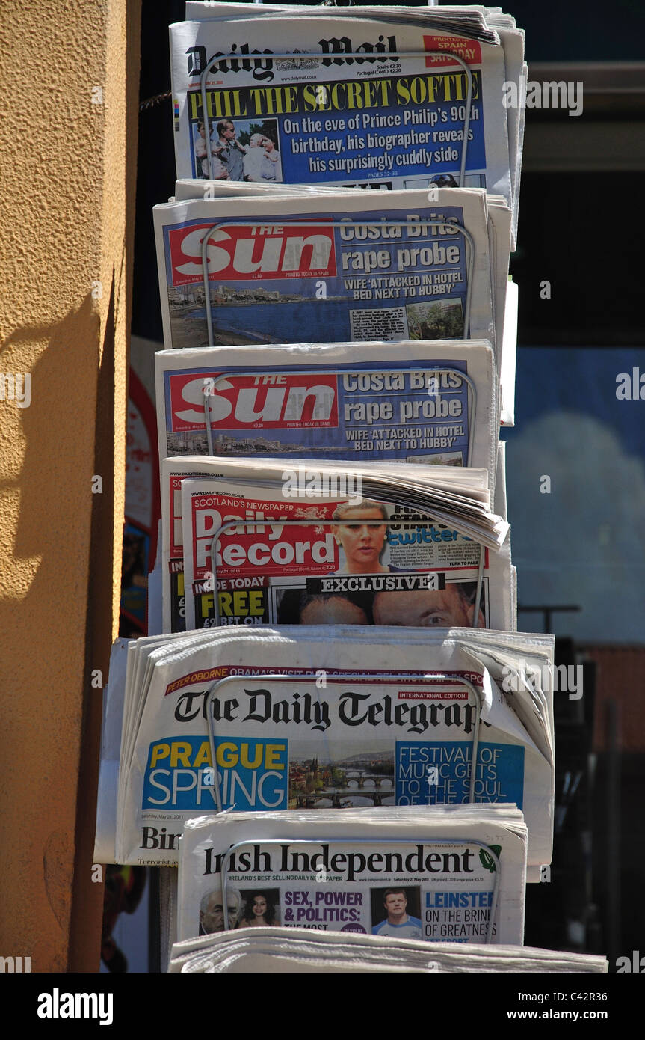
[request] Give the depth of the folded newspaper at <332, 725> relative to the camera. Use a full sentence.
[reply] The distance between the camera and the folded newspaper at <332, 725> comes out to 1.18 m.
[request] Do you think the spot at <264, 891> or the spot at <53, 524> is closer to the camera? Use a full sentence.
[reply] Between the spot at <264, 891> and the spot at <53, 524>, the one more in the foreground is the spot at <264, 891>.
[request] Between the folded newspaper at <332, 725> and the spot at <53, 524>, how far is it? Use a full sentence.
[reply] The distance separating the spot at <53, 524> and the folded newspaper at <332, 725> is roughly 0.37 m.
[request] Estimate depth: the spot at <185, 377>. Use a full sentence.
[reply] The spot at <185, 377> is at a depth of 1.21 m.
